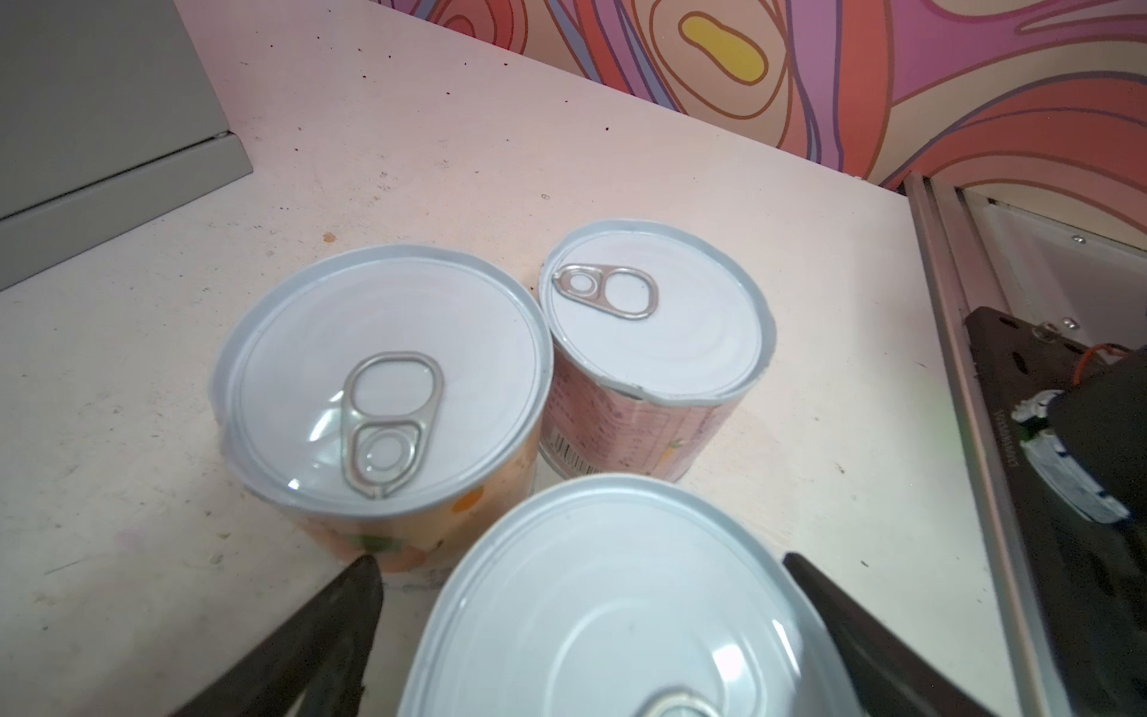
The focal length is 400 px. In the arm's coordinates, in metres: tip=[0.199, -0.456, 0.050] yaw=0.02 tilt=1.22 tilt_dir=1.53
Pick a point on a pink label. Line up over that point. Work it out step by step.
Pink label: pixel (607, 431)
Spot straight below the gripper: (574, 583)
Error right in the image ≈ 0.010 m
Error up in the image ≈ 0.037 m
Image right, in the arm's axes = (cos(yaw), sin(yaw)) = (cos(0.02), sin(0.02)) = (1.000, 0.020)
Image up, in the arm's axes = (-sin(yaw), cos(yaw)) = (-0.020, 1.000)
Move = error right * image right + error up * image up = 0.010 * (1.000, 0.020) + 0.037 * (-0.020, 1.000) = (0.009, 0.037) m
New position = tip + move = (0.199, -0.456) + (0.009, 0.037) = (0.208, -0.419) m
Distance to move = sqrt(0.009^2 + 0.037^2) = 0.038 m
Lined up before moving (within 0.02 m)? 0.038 >= 0.02, so no
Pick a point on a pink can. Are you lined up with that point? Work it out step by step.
Pink can: pixel (659, 319)
Spot straight below the gripper: (574, 583)
Error right in the image ≈ 0.023 m
Error up in the image ≈ 0.063 m
Image right, in the arm's axes = (cos(yaw), sin(yaw)) = (cos(0.02), sin(0.02)) = (1.000, 0.020)
Image up, in the arm's axes = (-sin(yaw), cos(yaw)) = (-0.020, 1.000)
Move = error right * image right + error up * image up = 0.023 * (1.000, 0.020) + 0.063 * (-0.020, 1.000) = (0.022, 0.063) m
New position = tip + move = (0.199, -0.456) + (0.022, 0.063) = (0.221, -0.393) m
Distance to move = sqrt(0.022^2 + 0.063^2) = 0.067 m
Lined up (within 0.02 m)? 0.067 >= 0.02, so no
